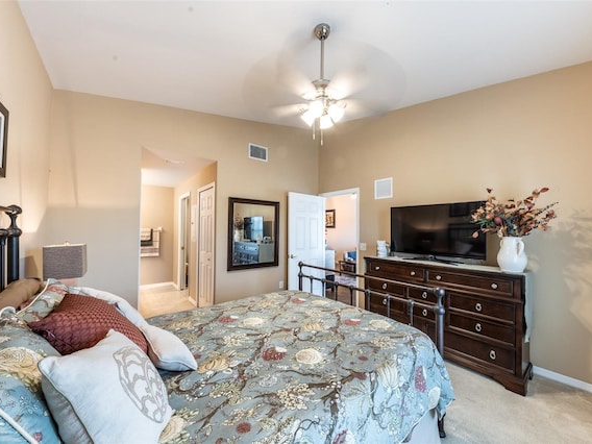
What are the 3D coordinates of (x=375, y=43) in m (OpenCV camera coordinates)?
(0.71, -1.58, 2.37)

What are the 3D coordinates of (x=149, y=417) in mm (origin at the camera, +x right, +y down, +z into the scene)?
(-451, 604, 851)

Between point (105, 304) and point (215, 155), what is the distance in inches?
120

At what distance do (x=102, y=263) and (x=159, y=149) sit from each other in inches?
62.9

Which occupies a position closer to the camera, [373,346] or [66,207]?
[373,346]

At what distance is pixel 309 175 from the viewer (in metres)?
5.03

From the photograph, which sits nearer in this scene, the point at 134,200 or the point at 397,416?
the point at 397,416

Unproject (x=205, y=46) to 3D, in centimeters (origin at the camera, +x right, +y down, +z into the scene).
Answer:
(-81, -158, 246)

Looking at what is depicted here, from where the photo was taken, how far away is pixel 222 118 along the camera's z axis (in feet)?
13.5

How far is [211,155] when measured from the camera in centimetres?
404

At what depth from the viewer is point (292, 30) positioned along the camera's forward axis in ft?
7.34

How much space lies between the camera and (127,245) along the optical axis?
348 cm

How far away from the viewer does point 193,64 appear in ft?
9.00

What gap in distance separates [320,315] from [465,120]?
2936 mm

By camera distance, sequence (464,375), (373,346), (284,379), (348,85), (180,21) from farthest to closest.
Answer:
(348,85), (464,375), (180,21), (373,346), (284,379)

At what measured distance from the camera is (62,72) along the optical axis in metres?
2.85

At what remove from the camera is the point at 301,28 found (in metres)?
2.21

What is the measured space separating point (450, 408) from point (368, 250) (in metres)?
2.36

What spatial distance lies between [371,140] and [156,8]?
3142mm

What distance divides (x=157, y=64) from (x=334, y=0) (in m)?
1.84

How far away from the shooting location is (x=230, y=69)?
2822 mm

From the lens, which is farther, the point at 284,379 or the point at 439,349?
the point at 439,349

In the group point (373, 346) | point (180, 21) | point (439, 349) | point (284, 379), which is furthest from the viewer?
point (180, 21)
